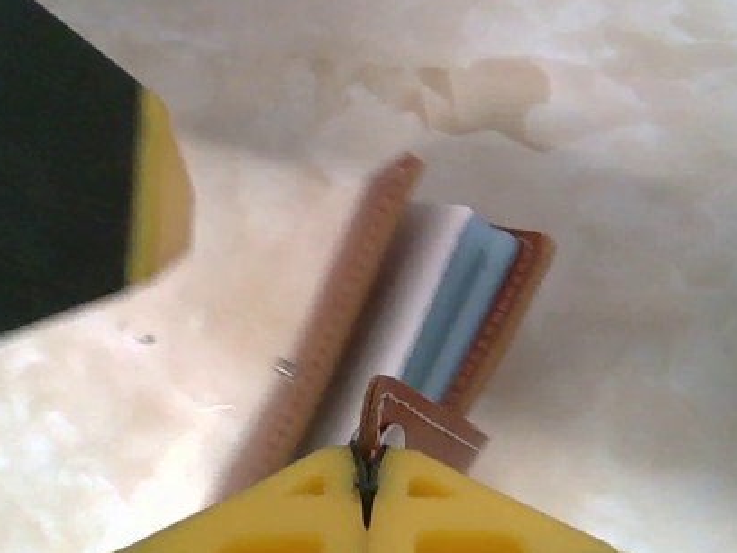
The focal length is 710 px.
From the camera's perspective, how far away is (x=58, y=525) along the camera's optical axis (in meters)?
0.221

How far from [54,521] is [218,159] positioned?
12.2 cm

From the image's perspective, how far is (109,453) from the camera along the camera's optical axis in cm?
22.1

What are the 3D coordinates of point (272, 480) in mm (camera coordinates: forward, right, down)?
(84, -11, 23)

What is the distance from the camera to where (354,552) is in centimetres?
6.8

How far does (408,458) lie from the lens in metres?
0.090

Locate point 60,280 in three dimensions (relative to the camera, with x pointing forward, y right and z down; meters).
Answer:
(0.107, -0.047, 0.000)

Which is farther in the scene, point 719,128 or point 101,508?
point 101,508

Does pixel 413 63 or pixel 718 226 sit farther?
pixel 413 63

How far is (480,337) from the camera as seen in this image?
0.549 feet

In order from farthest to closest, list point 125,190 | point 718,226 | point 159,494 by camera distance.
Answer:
point 159,494 > point 718,226 > point 125,190

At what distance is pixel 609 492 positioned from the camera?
0.191m

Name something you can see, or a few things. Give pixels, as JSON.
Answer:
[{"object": "card holder", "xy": [384, 296]}]

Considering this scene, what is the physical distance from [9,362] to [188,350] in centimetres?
6.3

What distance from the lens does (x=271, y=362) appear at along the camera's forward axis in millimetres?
213

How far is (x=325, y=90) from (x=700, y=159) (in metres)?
0.112

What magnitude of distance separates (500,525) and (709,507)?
0.455 feet

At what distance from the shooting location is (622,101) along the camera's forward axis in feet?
0.661
